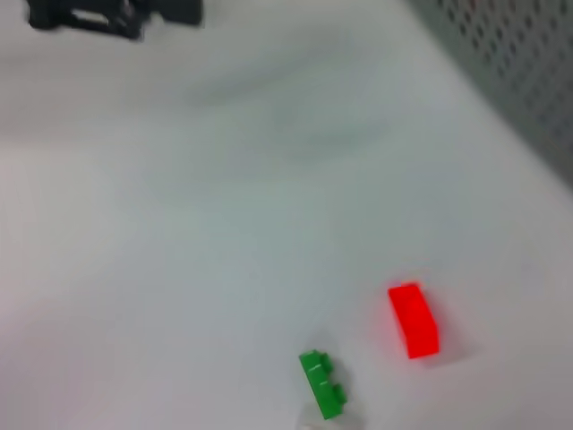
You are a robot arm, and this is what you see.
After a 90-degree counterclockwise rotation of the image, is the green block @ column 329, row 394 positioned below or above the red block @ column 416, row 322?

below

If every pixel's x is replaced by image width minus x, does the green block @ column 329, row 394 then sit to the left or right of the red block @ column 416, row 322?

right

